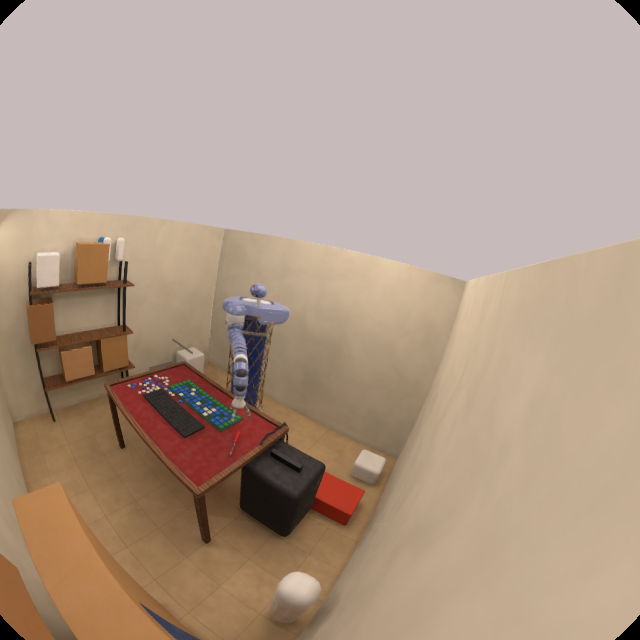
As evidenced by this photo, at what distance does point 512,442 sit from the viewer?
0.911 ft

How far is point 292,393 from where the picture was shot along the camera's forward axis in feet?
11.137

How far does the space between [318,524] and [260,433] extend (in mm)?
997

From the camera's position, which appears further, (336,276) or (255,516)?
(336,276)

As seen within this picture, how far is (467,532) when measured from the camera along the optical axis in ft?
0.828

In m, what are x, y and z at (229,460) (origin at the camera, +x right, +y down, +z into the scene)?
(-0.590, 0.916, 1.473)

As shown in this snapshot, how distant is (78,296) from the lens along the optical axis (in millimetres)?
1932

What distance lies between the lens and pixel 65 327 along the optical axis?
6.077 ft

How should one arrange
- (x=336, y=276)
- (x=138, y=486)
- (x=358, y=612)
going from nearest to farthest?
(x=358, y=612) < (x=138, y=486) < (x=336, y=276)

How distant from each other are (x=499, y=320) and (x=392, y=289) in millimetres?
2059

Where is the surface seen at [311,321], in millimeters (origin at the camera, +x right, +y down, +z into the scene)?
(-101, 18, 3120)

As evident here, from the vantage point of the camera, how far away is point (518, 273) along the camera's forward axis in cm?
51.4

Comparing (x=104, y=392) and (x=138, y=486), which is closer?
(x=138, y=486)

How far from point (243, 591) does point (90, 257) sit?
307.9 cm

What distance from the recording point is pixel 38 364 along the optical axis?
4.823 feet

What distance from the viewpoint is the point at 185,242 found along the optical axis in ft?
9.927

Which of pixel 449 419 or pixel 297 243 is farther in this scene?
pixel 297 243

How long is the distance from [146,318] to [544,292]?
359.8 centimetres

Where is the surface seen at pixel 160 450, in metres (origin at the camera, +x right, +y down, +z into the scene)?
(-1.023, 0.837, 1.321)

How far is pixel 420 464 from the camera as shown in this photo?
1.003 m

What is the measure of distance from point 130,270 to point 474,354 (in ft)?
10.715

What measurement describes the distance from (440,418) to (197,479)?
4.535 feet

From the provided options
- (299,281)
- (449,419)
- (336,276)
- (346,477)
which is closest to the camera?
(449,419)
